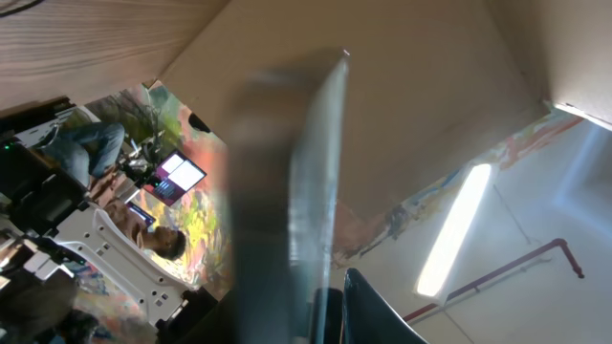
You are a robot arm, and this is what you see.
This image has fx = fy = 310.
### Checking: how far is point (543, 207) from my camera right now? [cm] Tell me briefly.
The depth is 294.3cm.

### Need to know if point (421, 161) is further from the camera than point (468, 62). Write 1 for yes and 0 for no.
1

### Let me know whether point (349, 47) is farther from the camera than 57cm. Write 1 for yes and 0 for no.
1

### distance point (486, 311) and point (468, 62)
[cm] Tell me briefly.
About 295.8cm apart.

